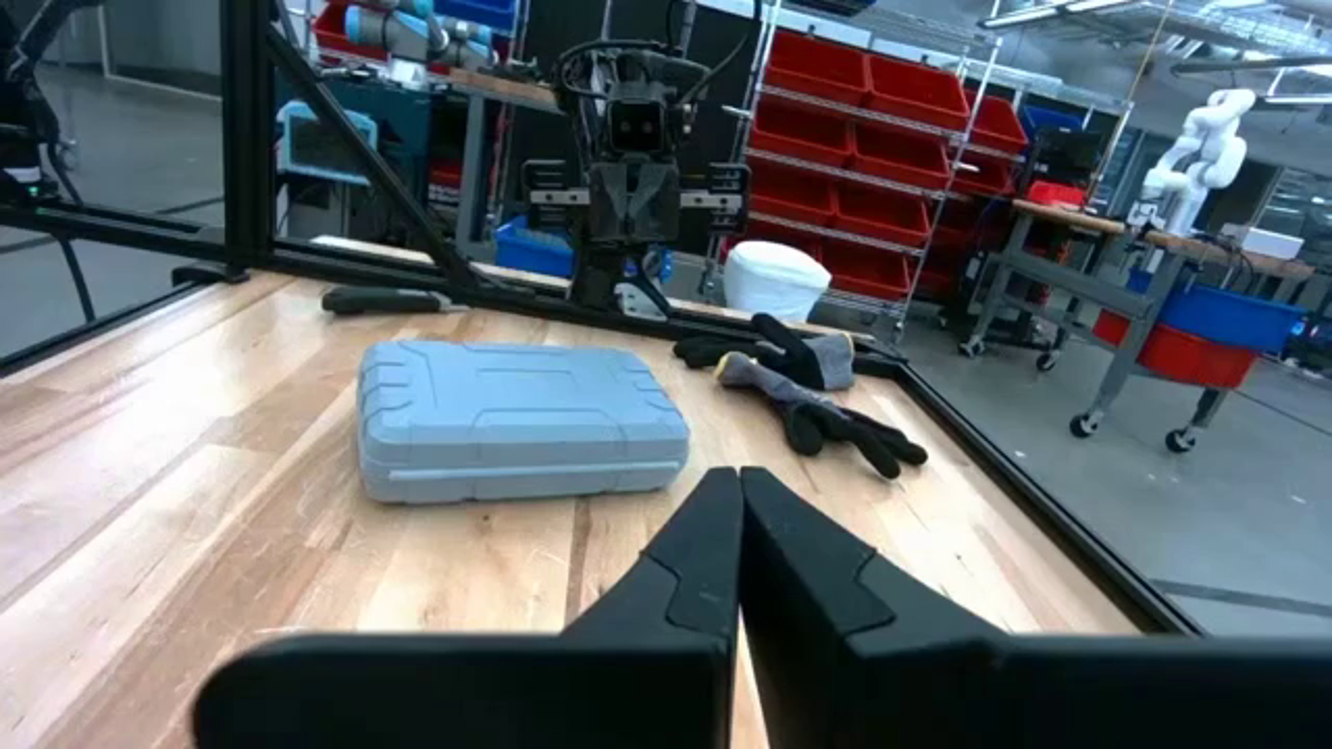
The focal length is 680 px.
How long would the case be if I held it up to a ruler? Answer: 18.3 centimetres
